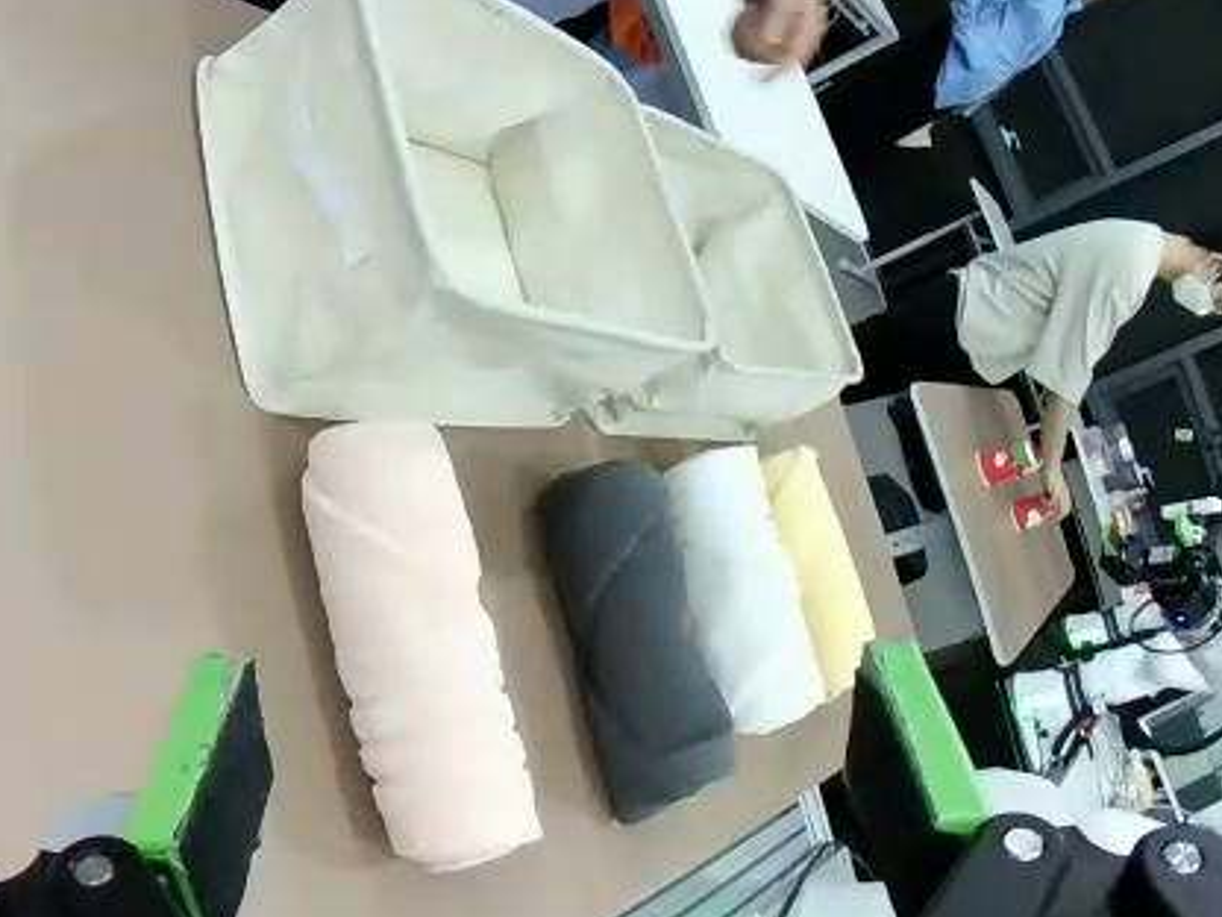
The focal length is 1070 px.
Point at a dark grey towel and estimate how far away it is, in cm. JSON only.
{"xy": [653, 703], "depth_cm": 60.5}
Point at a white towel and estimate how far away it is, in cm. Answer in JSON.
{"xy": [738, 571], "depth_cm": 74.4}
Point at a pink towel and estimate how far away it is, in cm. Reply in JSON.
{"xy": [386, 518], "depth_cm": 49.0}
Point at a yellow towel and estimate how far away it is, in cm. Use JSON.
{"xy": [835, 612], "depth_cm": 88.7}
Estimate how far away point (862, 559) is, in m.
1.12
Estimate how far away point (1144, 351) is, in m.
4.06
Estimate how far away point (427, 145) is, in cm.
73.0
